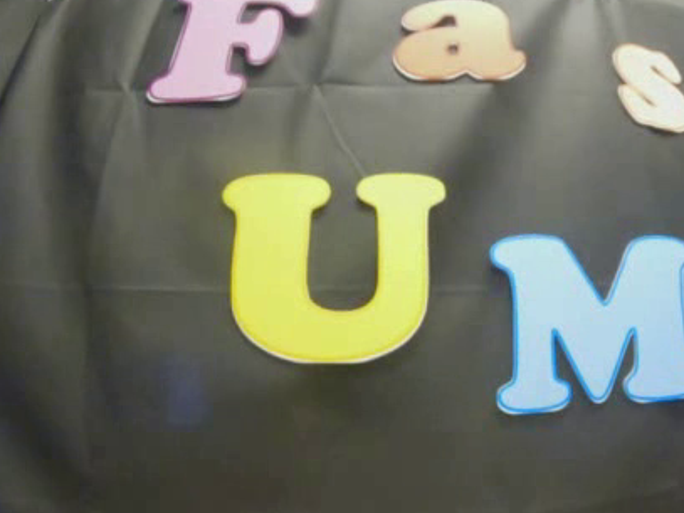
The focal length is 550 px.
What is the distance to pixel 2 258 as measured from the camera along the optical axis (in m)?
0.92

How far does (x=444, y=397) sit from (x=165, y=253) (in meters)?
0.56

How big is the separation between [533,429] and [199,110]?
0.92 m

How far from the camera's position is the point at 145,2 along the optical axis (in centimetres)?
113.0

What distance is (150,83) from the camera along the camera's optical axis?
3.430 feet

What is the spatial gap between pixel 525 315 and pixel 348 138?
48.5 cm

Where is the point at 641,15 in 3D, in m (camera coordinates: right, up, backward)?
(0.688, 0.698, -1.051)

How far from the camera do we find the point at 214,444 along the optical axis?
825 mm

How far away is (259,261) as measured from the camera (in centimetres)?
90.1

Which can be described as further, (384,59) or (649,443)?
(384,59)

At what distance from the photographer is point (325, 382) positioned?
2.788 feet

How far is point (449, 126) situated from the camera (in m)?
0.98

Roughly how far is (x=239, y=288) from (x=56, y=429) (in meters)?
0.46

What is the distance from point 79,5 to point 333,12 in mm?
682

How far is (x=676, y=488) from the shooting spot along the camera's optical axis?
76.4 centimetres

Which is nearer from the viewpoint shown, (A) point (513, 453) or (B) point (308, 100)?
(A) point (513, 453)

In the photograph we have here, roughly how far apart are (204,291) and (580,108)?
82.3 centimetres

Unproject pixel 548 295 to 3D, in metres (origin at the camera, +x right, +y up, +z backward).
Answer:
(0.352, -0.073, -0.869)

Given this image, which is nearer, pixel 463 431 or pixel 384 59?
pixel 463 431

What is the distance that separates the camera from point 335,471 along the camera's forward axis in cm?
80.9

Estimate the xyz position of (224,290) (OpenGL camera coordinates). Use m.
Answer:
(-0.202, -0.061, -0.899)
